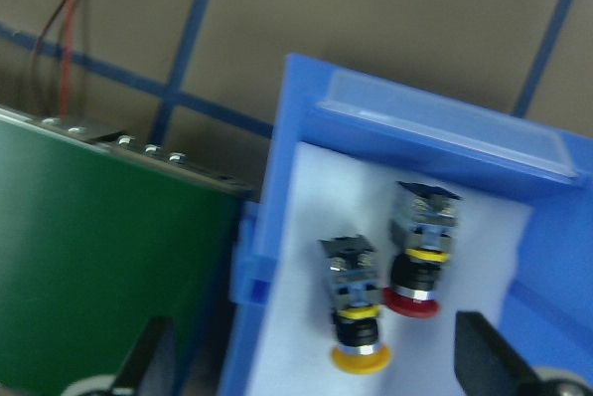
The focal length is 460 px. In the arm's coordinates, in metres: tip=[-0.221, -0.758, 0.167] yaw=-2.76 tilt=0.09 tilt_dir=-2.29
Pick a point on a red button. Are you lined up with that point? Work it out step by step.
Red button: pixel (421, 252)
Where the gripper would land: (280, 235)
Gap right in the picture ≈ 0.085 m
Gap up in the picture ≈ -0.007 m
Picture right, in the arm's axes = (cos(yaw), sin(yaw)) = (cos(-2.76), sin(-2.76)) = (-0.928, -0.372)
Picture up, in the arm's axes = (-sin(yaw), cos(yaw)) = (0.372, -0.928)
Move = gap right * picture right + gap up * picture up = 0.085 * (-0.928, -0.372) + (-0.007) * (0.372, -0.928) = (-0.081, -0.025) m
Target = tip + move = (-0.221, -0.758) + (-0.081, -0.025) = (-0.302, -0.783) m
Length of the move = sqrt((-0.081)^2 + (-0.025)^2) = 0.085 m
Lined up (within 0.02 m)? 0.085 >= 0.02, so no
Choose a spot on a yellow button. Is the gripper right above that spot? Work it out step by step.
Yellow button: pixel (357, 314)
Where the gripper would land: (280, 235)
Gap right in the picture ≈ 0.042 m
Gap up in the picture ≈ -0.041 m
Picture right, in the arm's axes = (cos(yaw), sin(yaw)) = (cos(-2.76), sin(-2.76)) = (-0.928, -0.372)
Picture up, in the arm's axes = (-sin(yaw), cos(yaw)) = (0.372, -0.928)
Move = gap right * picture right + gap up * picture up = 0.042 * (-0.928, -0.372) + (-0.041) * (0.372, -0.928) = (-0.054, 0.022) m
Target = tip + move = (-0.221, -0.758) + (-0.054, 0.022) = (-0.275, -0.736) m
Length of the move = sqrt((-0.054)^2 + 0.022^2) = 0.058 m
Lined up (within 0.02 m)? 0.058 >= 0.02, so no
